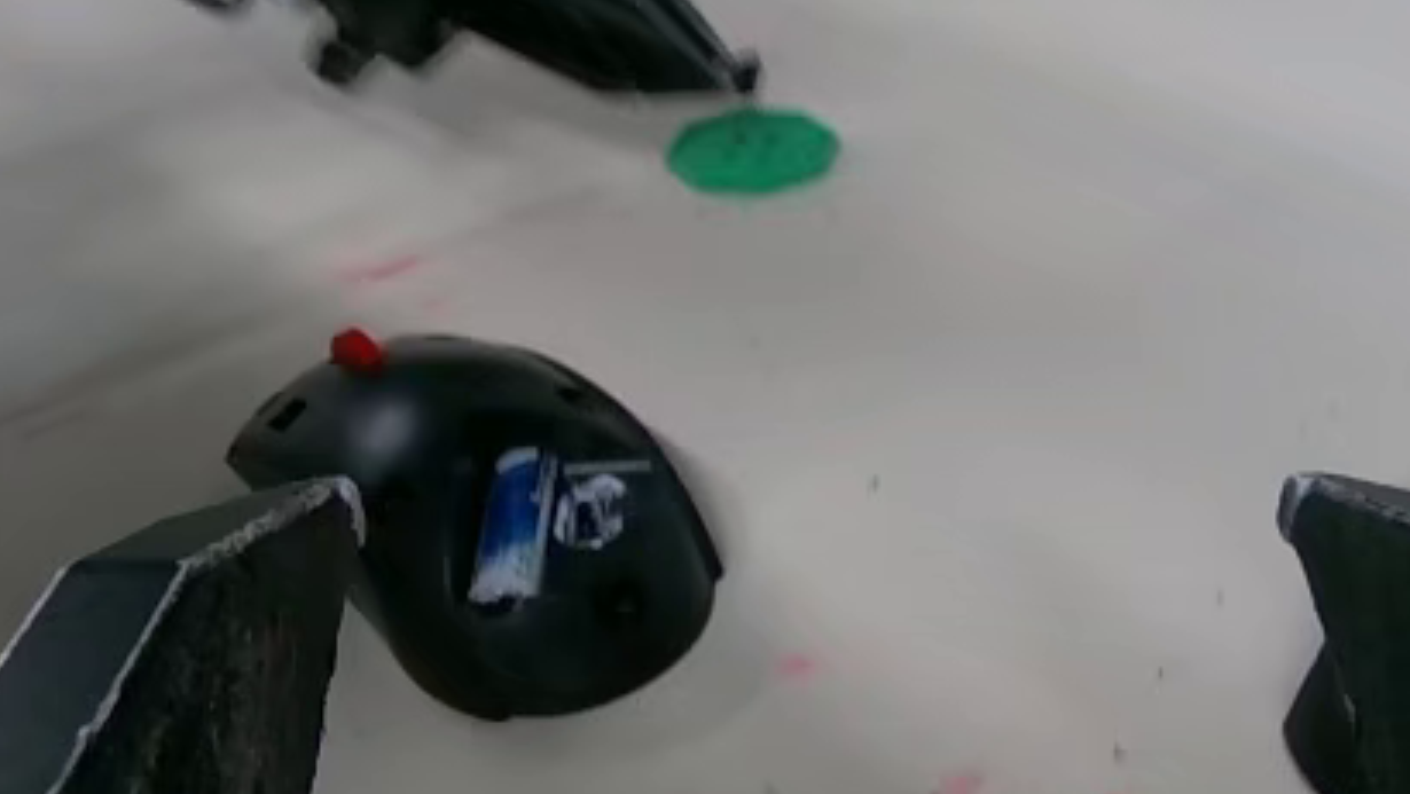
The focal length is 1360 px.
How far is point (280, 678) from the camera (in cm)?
8.5
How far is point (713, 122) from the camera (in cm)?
38.2
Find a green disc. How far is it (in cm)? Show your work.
Position in the image: (747, 152)
Edges: (668, 151), (837, 151)
Apparent size = 837 - 668 = 169 px
True size ≈ 4.6 cm
Distance = focal length · true size / apparent size = 1360 · 4.6 / 169 = 37.0 cm
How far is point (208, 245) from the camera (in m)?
0.36
